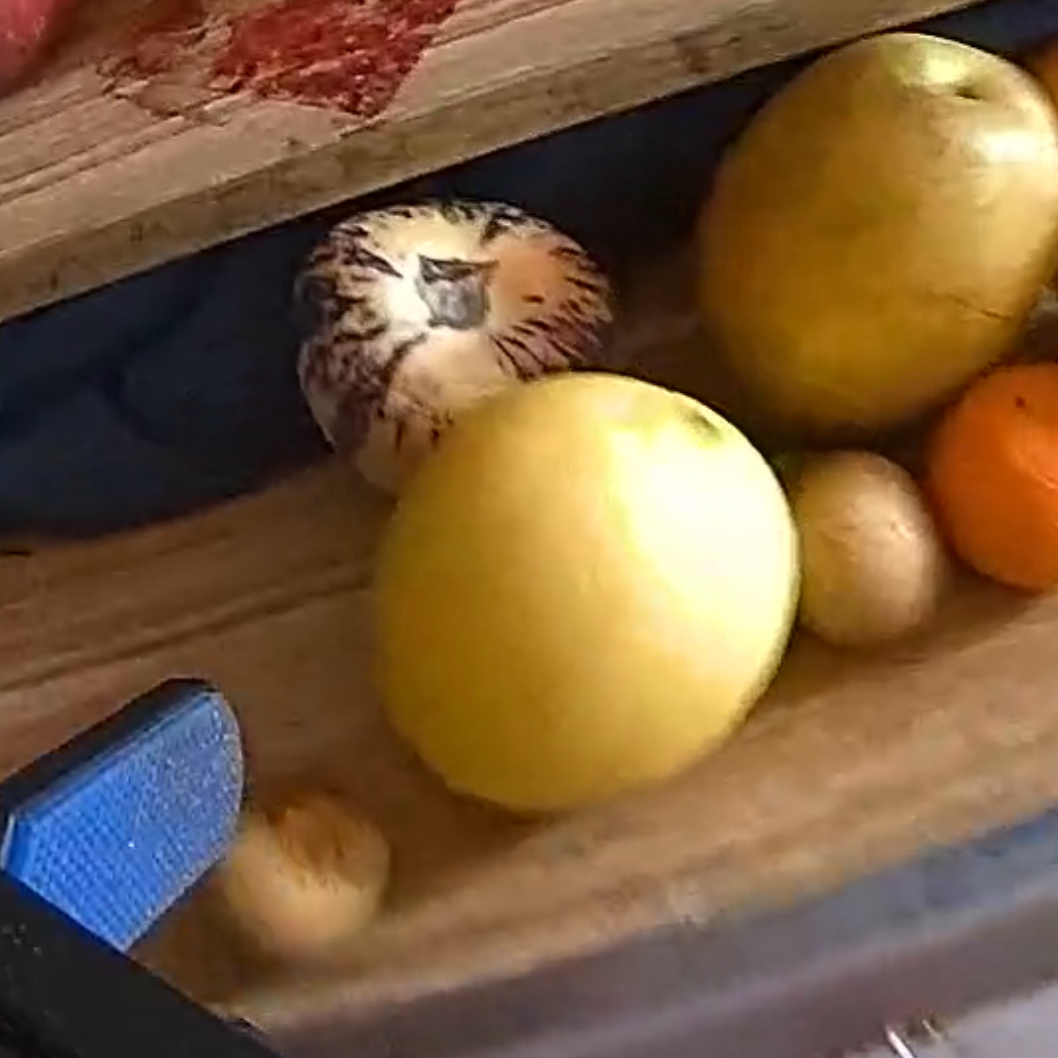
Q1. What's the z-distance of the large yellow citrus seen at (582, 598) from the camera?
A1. Close to 7.1 inches.

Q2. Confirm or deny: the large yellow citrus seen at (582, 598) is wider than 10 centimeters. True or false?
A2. false

